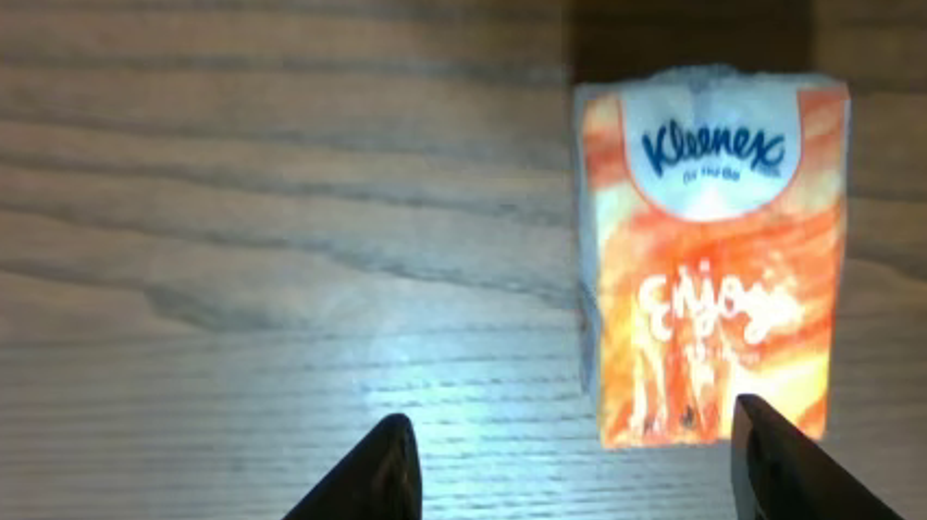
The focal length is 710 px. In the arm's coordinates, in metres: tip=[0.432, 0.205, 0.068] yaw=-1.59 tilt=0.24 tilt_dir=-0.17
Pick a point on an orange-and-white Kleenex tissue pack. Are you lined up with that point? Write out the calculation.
Orange-and-white Kleenex tissue pack: at (714, 144)
Where the gripper would land: (544, 292)
Gap right in the image ≈ 0.030 m
Gap up in the image ≈ 0.040 m
Image right, in the arm's axes = (cos(yaw), sin(yaw)) = (cos(-1.59), sin(-1.59)) = (-0.019, -1.000)
Image up, in the arm's axes = (-sin(yaw), cos(yaw)) = (1.000, -0.019)
Move = gap right × image right + gap up × image up = 0.030 × (-0.019, -1.000) + 0.040 × (1.000, -0.019) = (0.039, -0.031) m
Goal = tip + move = (0.432, 0.205) + (0.039, -0.031) = (0.471, 0.174) m
Distance to move = √(0.039² + (-0.031)²) = 0.050 m
Lined up (within 0.02 m)? 0.050 ≥ 0.02, so no
